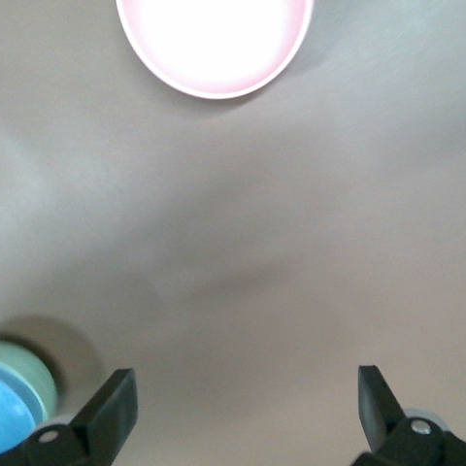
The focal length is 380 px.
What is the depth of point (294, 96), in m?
0.325
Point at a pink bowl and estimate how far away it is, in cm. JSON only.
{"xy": [216, 44], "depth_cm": 30.6}
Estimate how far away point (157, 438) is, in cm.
45.9
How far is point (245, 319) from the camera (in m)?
0.400
